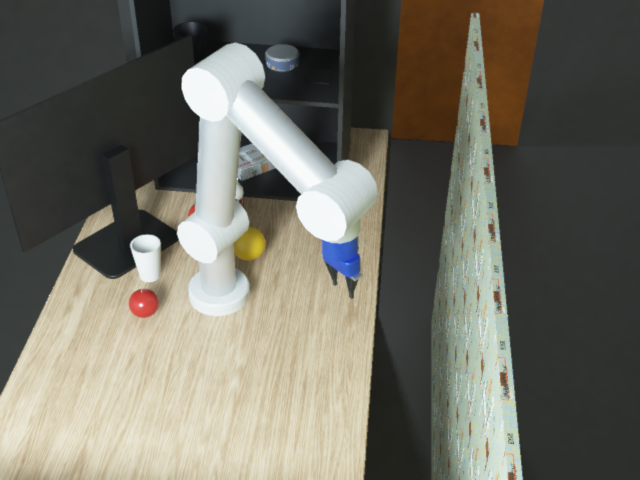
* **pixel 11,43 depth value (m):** 4.56
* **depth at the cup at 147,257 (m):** 1.97
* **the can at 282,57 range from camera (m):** 2.17
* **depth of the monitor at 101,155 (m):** 1.93
